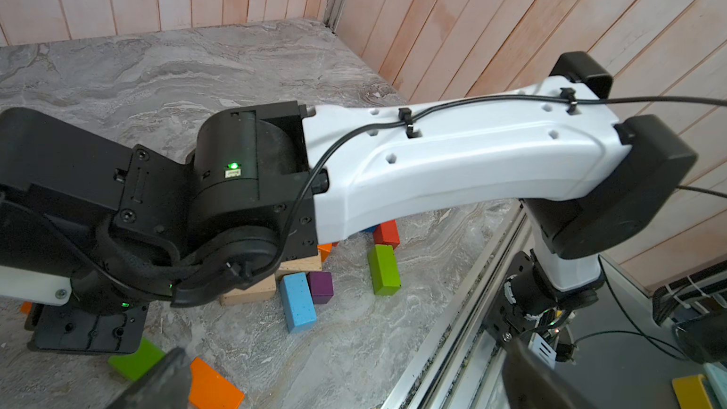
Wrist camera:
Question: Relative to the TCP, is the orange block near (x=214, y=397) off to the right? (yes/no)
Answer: no

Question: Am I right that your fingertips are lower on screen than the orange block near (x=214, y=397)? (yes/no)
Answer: no

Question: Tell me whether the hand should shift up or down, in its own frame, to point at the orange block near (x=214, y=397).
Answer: down

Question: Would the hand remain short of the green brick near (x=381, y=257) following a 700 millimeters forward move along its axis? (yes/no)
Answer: no

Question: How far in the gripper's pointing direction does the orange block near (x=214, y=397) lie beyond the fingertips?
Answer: 112 millimeters

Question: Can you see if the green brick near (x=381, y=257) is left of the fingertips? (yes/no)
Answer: no

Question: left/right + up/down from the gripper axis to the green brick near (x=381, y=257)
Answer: right: 49 millimeters; down: 206 millimeters

